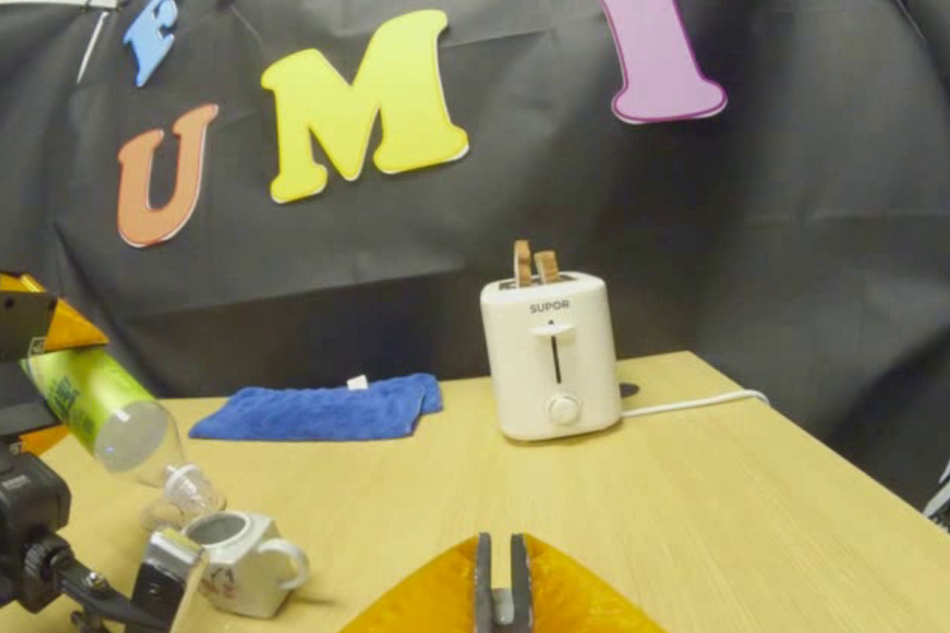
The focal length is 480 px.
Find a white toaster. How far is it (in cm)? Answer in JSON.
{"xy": [549, 357], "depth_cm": 43.8}
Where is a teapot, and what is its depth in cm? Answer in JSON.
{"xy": [246, 556], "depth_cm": 20.3}
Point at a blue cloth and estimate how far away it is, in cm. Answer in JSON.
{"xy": [314, 410], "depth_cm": 59.5}
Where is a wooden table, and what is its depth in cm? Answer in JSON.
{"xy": [745, 524], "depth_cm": 25.8}
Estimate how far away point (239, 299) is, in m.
0.742
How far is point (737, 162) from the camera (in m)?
0.558
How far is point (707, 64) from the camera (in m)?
0.514
